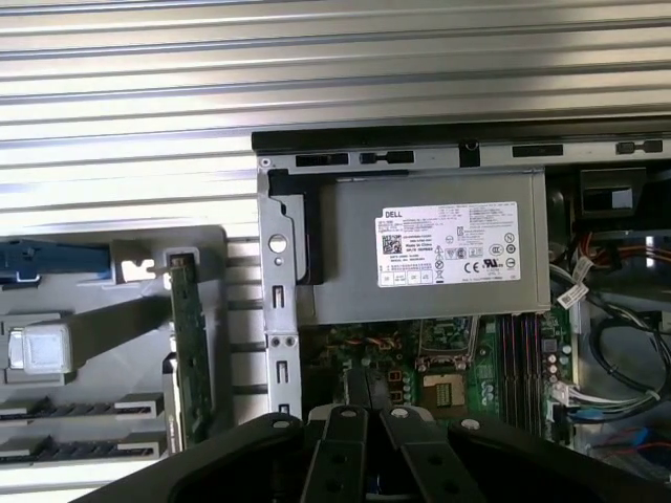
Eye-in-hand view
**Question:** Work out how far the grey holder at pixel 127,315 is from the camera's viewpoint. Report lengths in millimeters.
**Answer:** approx. 321 mm

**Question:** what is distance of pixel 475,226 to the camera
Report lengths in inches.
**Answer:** approx. 8.8 in

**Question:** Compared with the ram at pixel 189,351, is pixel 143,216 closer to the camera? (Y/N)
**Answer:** N

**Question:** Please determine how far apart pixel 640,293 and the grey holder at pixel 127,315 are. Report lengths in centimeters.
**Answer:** approx. 40.2 cm

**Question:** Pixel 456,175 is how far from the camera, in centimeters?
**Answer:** approx. 22.3 cm

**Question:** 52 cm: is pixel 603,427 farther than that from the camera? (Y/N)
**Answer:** N

